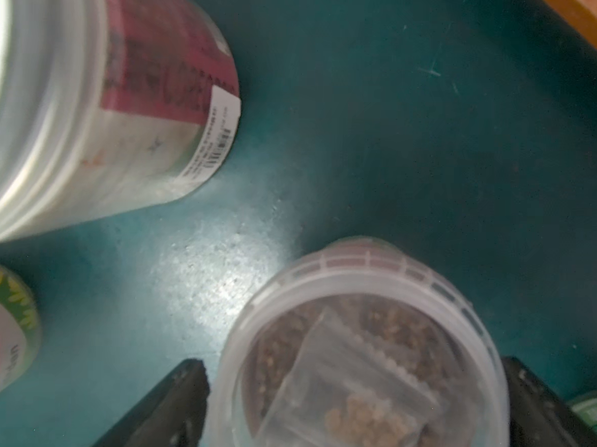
| the small seed container near (x=359, y=375) lateral offset from jaws (meters; positive means right) | 0.003 |
| EE-frame vertical error the small seed container near (x=359, y=375) (meters; count up as positive) | 0.017 |
